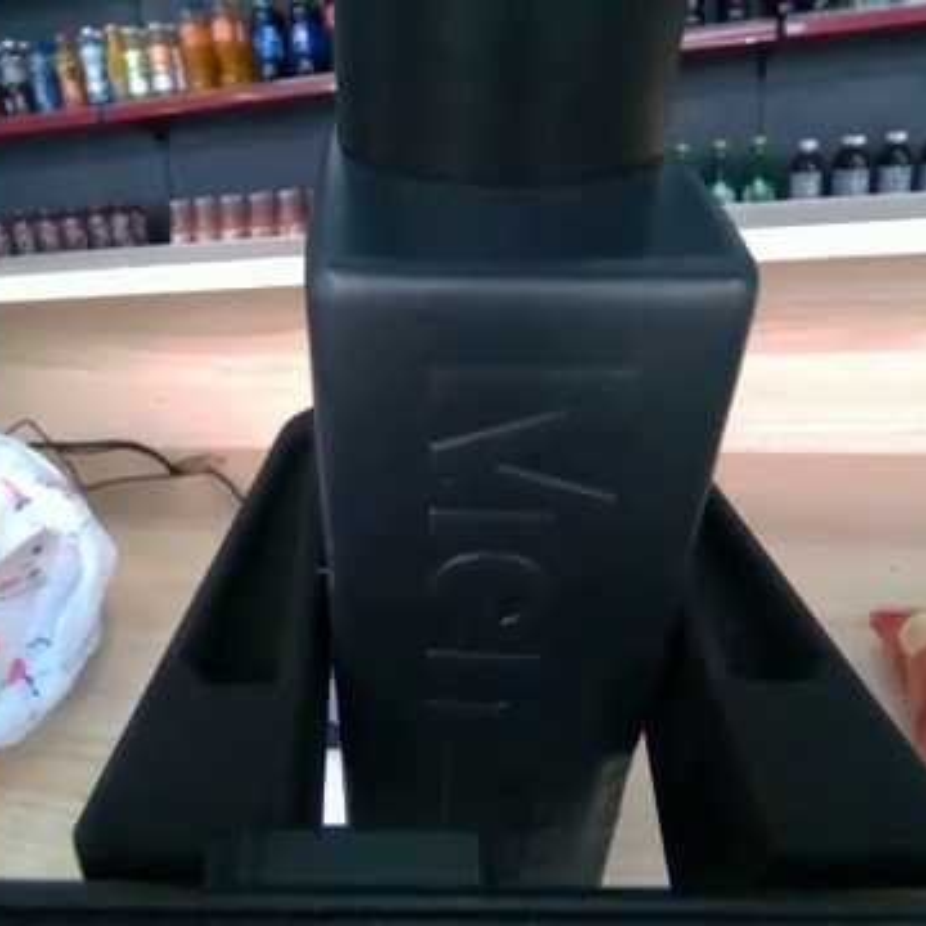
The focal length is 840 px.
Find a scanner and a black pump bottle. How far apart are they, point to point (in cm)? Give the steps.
Scanner: at (495, 556), depth ≈ 7.7 cm
Black pump bottle: at (533, 268), depth ≈ 6.2 cm
Offset in the image plane ≈ 2.3 cm
Depth offset = 7.7 - 6.2 = 1.5 cm
Distance = √(offset in the image plane² + depth offset²) = √(2.3² + 1.5²) = 2.7 cm
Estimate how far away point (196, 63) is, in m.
2.034
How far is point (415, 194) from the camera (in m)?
0.068
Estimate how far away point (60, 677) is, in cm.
39.2
